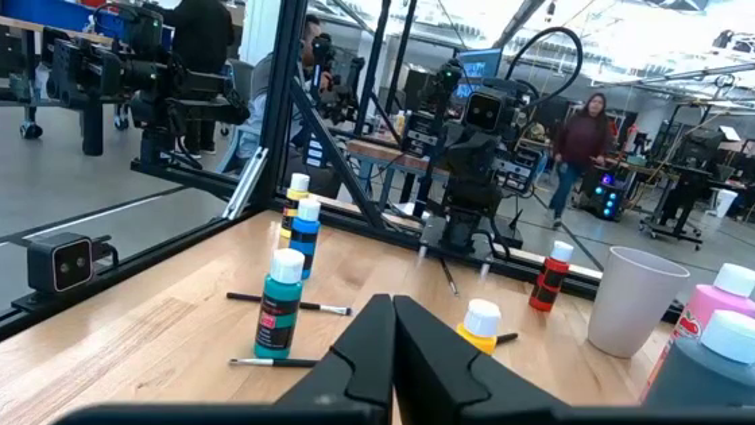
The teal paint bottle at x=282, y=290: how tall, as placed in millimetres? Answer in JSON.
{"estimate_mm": 100}
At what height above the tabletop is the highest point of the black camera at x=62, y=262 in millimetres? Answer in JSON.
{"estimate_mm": 58}
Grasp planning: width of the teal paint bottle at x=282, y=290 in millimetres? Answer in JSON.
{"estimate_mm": 30}
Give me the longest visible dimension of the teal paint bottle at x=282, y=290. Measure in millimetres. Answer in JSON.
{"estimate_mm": 98}
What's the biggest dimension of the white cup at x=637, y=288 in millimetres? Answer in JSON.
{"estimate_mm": 138}
